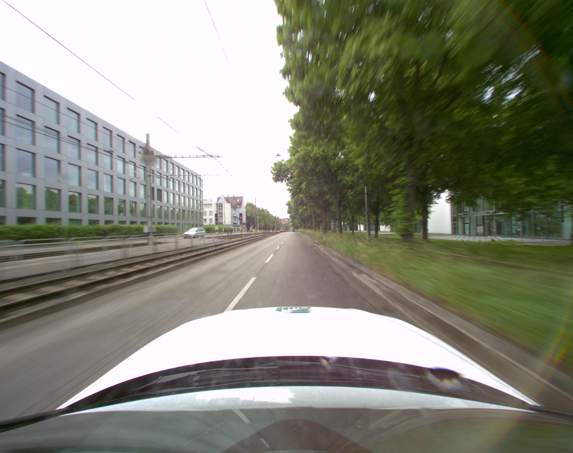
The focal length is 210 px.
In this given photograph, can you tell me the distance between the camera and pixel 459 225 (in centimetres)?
3959

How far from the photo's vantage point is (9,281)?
5.97 meters

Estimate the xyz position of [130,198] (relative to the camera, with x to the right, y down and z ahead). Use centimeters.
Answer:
(-2803, -467, 3765)

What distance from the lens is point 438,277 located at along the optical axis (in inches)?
149

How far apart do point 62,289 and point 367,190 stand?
79.4 ft

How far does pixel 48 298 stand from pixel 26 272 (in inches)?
155

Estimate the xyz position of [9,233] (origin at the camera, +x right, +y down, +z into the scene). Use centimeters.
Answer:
(-2194, 66, 1673)

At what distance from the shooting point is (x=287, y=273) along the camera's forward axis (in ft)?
24.3

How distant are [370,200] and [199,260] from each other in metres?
18.9

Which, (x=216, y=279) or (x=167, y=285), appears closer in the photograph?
(x=167, y=285)

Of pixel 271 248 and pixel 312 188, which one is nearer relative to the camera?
pixel 271 248

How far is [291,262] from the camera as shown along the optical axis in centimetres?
980

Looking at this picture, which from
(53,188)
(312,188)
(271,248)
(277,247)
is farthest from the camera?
(53,188)

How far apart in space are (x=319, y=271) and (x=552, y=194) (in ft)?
61.5

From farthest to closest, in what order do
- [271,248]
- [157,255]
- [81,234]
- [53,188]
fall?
[53,188] > [81,234] > [271,248] > [157,255]

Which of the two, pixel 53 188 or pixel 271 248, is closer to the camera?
pixel 271 248

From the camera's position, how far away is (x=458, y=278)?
3724mm

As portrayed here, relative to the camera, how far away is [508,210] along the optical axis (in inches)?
635

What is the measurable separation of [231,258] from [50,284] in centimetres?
624

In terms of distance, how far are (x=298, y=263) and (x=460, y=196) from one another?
17351 millimetres

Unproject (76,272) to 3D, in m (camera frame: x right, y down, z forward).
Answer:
(-7.66, 1.66, 7.67)

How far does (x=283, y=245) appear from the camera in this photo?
1985 cm

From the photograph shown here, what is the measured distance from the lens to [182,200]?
56.2 metres
